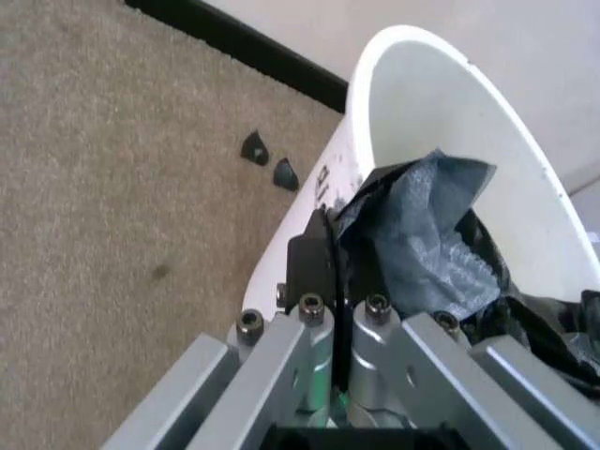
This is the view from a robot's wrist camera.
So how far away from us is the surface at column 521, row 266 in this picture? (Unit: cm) Its depth is about 29.7 centimetres.
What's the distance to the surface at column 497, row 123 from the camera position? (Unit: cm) It's 29.3 centimetres away.
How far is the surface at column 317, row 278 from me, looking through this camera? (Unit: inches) About 4.1 inches from the camera.
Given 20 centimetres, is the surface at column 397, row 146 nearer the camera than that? no
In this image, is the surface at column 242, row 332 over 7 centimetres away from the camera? yes
